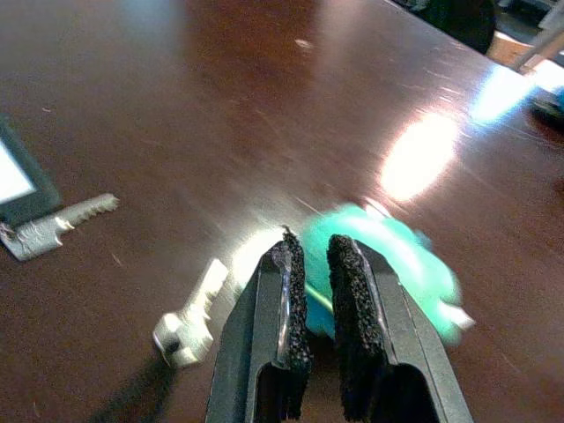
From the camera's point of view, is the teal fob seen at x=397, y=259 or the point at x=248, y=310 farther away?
the teal fob seen at x=397, y=259
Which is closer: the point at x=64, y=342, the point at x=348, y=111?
the point at x=64, y=342
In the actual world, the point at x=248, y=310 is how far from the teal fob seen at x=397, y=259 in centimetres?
8.6 cm
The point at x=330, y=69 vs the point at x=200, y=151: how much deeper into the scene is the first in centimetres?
10.5 cm
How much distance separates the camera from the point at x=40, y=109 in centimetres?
20.6 cm
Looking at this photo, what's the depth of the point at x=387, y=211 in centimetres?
22.2 cm
